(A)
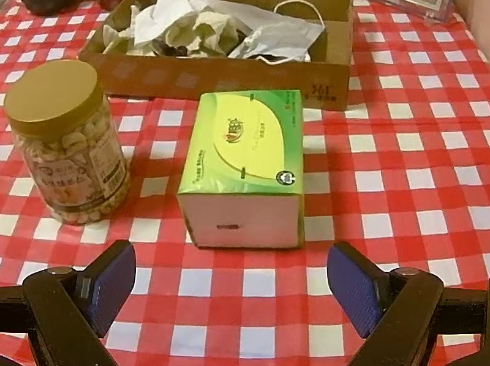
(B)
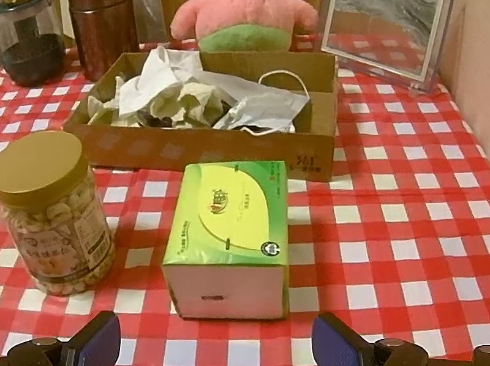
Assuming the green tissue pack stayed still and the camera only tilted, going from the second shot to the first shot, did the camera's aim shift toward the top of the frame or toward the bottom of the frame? toward the bottom of the frame
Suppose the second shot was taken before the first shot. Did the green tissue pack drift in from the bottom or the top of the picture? the bottom
